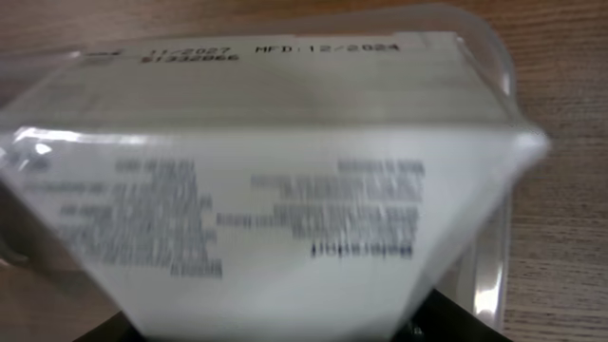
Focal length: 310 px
point (569, 235) range from camera:
16.3 centimeters
farther-by point (287, 25) vs point (189, 306):
10.5 centimeters
depth to point (66, 48):
18.8 centimeters
true distance point (529, 206) to point (118, 323):
18.9 centimeters
point (118, 323) z-depth:
6.0 centimeters
